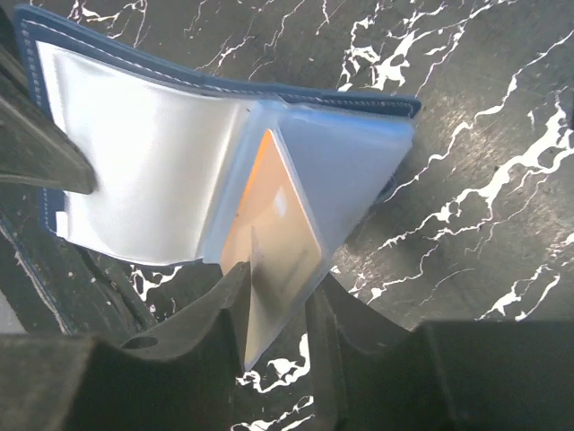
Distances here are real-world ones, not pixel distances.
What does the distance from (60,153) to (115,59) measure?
46mm

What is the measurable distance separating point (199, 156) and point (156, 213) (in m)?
0.032

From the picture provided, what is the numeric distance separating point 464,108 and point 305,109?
14.6cm

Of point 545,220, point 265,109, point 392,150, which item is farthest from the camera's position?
point 545,220

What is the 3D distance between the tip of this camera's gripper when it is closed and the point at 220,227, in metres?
0.026

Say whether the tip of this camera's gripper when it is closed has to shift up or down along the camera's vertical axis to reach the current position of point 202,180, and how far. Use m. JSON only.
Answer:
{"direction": "up", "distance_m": 0.032}

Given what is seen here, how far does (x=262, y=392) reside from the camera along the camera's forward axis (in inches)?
12.21

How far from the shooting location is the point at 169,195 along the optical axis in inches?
5.80

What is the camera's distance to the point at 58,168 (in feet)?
0.467

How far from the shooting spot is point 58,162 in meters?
0.141

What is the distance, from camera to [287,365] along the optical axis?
0.983 ft

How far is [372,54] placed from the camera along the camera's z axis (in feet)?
0.831

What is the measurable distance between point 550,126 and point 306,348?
0.215 metres

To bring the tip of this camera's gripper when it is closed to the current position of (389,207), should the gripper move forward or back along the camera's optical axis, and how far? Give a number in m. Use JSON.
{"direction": "forward", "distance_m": 0.111}

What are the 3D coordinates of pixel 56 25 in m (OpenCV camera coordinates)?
(-0.066, -0.055, 0.110)

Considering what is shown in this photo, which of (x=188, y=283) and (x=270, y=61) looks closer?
(x=270, y=61)

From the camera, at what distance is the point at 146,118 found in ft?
0.409

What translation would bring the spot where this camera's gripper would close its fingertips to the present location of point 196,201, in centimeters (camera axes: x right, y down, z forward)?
(-2.6, -2.5, 0.3)

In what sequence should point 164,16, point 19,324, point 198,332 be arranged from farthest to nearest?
point 19,324 → point 164,16 → point 198,332

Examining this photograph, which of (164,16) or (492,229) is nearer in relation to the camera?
(492,229)

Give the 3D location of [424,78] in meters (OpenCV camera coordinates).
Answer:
(0.086, -0.085, 0.244)

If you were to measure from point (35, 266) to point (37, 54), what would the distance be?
346 millimetres

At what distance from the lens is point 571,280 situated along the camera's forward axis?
0.227m

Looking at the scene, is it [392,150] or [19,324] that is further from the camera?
[19,324]

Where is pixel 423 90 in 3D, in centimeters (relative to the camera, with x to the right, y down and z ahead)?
(8.6, -7.8, 24.5)

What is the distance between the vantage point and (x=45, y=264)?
386mm

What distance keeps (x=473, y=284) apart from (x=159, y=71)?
221mm
